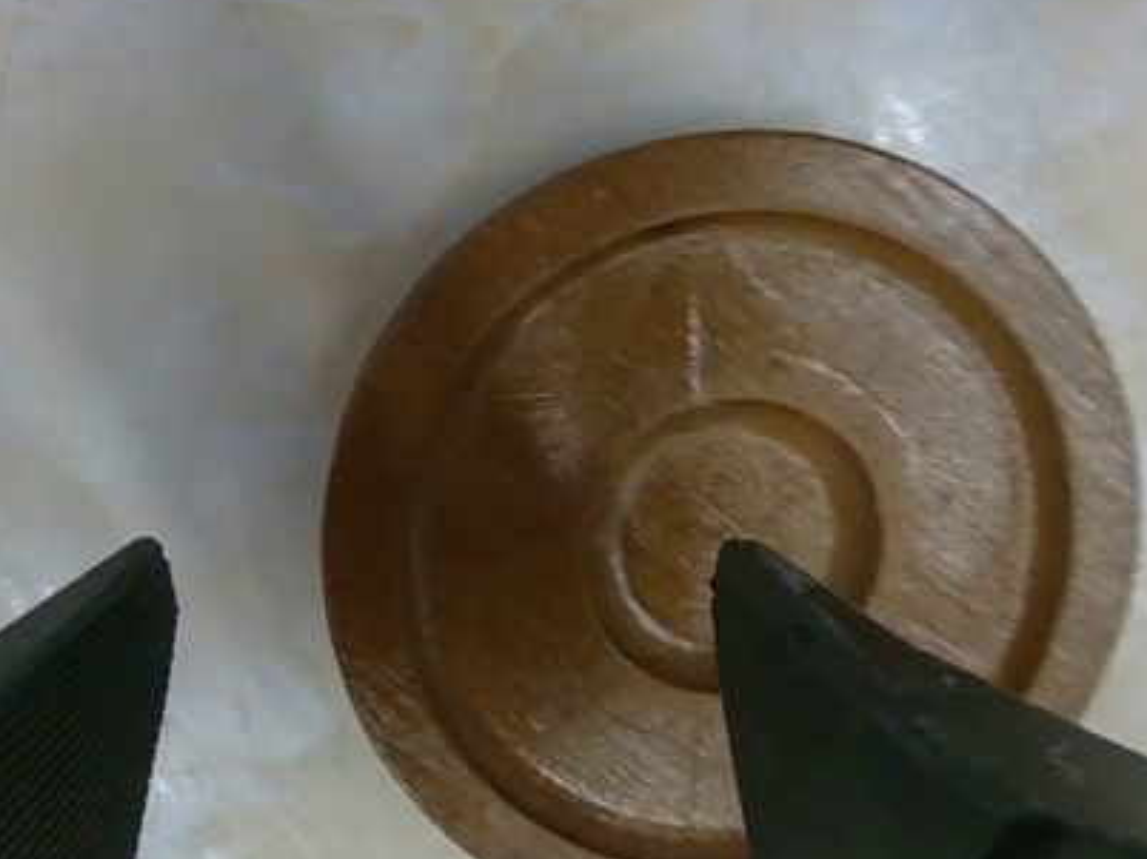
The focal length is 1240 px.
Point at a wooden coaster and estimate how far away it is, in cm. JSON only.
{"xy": [746, 341], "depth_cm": 16.6}
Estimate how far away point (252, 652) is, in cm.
17.3
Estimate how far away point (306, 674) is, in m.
0.17
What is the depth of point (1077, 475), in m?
0.17
